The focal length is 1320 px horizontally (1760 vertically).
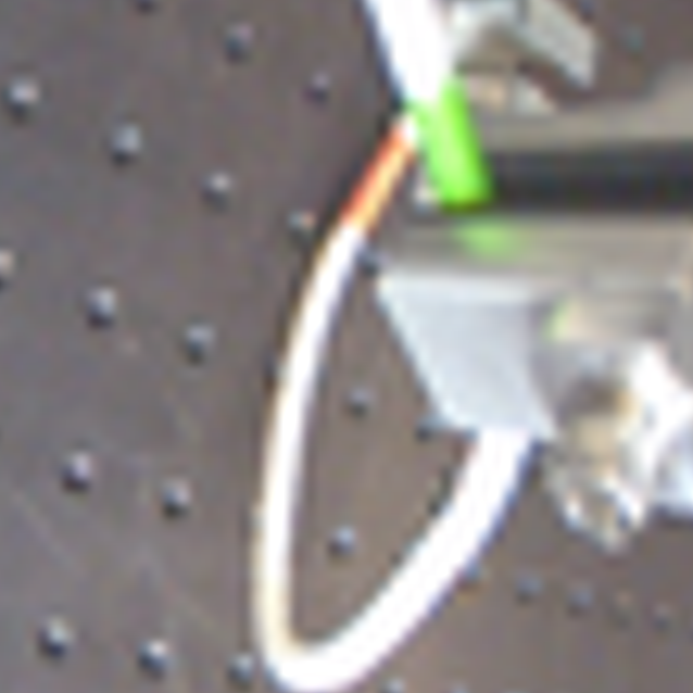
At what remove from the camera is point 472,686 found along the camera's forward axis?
0.33 meters

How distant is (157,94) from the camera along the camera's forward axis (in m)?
0.26

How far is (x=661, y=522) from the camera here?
0.39 metres

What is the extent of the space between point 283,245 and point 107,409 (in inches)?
2.00

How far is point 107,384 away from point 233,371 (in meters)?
0.03

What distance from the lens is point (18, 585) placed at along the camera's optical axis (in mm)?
235

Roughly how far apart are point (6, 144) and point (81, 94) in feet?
0.06

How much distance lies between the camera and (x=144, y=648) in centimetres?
25.6

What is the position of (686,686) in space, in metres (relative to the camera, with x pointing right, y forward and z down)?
(0.107, 0.402, 0.079)

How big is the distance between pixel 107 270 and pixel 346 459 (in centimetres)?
7.0

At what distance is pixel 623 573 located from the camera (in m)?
0.37

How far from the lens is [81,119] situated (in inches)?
9.61

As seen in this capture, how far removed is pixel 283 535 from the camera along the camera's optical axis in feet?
0.89

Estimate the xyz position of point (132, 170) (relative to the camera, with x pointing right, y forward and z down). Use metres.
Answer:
(-0.041, 0.253, -0.026)

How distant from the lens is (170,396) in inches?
10.21

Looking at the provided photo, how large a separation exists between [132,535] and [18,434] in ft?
0.10

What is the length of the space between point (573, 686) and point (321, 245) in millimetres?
131

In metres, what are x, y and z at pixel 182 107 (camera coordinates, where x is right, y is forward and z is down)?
(-0.033, 0.260, -0.036)
